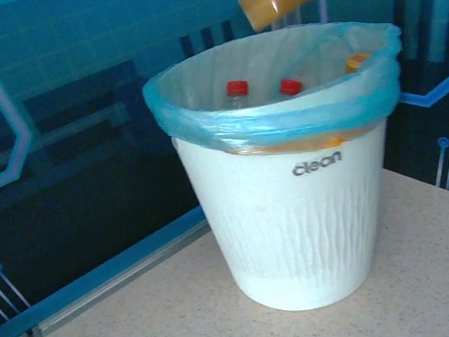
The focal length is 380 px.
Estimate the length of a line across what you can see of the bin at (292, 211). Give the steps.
Real span: about 35.1 cm
Opposite edges: (257, 36), (371, 264)
Span in pixels = sqrt((371 - 257)^2 + (264 - 36)^2) = 255 px
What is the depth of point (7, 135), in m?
0.520
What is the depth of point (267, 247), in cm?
43.0
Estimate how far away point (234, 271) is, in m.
0.530
